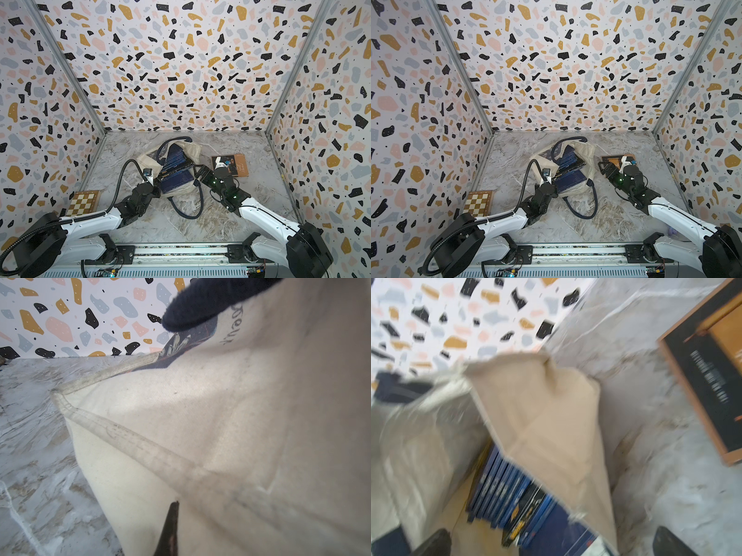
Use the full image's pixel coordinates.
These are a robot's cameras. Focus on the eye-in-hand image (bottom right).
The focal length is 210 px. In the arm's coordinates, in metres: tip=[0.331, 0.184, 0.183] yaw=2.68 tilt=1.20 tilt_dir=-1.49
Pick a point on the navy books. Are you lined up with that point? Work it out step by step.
Navy books: pixel (497, 490)
Where the gripper would land if it went straight down: (704, 535)
Gap right in the picture ~ -0.236 m
Gap up in the picture ~ 0.055 m
Picture right, in the arm's axes = (cos(yaw), sin(yaw)) = (cos(2.68), sin(2.68)) = (-0.895, 0.445)
Picture up, in the arm's axes = (-sin(yaw), cos(yaw)) = (-0.445, -0.895)
Move = gap right * picture right + gap up * picture up = -0.236 * (-0.895, 0.445) + 0.055 * (-0.445, -0.895) = (0.187, -0.154) m
New position = tip + move = (0.331, 0.184) + (0.187, -0.154) = (0.518, 0.030) m
Distance to move = sqrt(0.187**2 + (-0.154)**2) = 0.242 m
Lined up (within 0.02 m)? 0.242 >= 0.02, so no
